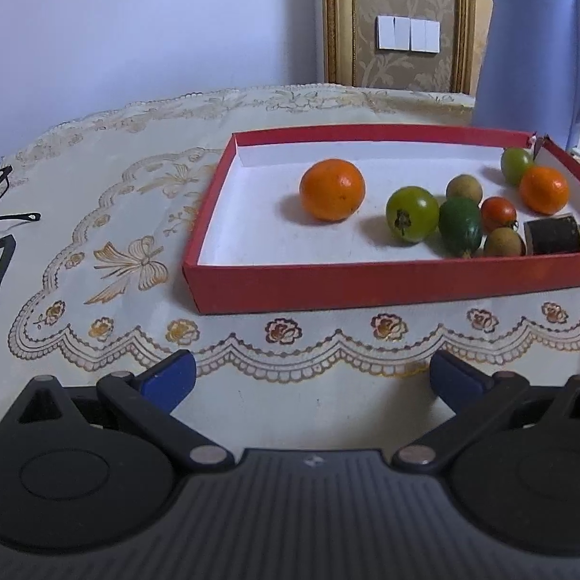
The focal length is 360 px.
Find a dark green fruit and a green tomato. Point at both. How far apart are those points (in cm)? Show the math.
Dark green fruit: pixel (460, 226), depth ≈ 20.2 cm
Green tomato: pixel (412, 213), depth ≈ 20.2 cm
Gap in the image plane ≈ 3.1 cm
Depth gap = 20.2 - 20.2 = 0.0 cm
Straight-line distance = √(gap in the image plane² + depth gap²) = √(3.1² + 0.0²) = 3.1 cm
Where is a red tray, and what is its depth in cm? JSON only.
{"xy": [419, 289], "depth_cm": 17.2}
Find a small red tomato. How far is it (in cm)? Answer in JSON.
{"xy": [499, 213], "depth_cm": 21.6}
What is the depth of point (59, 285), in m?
0.199
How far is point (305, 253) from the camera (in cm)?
21.6
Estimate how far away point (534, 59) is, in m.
0.289
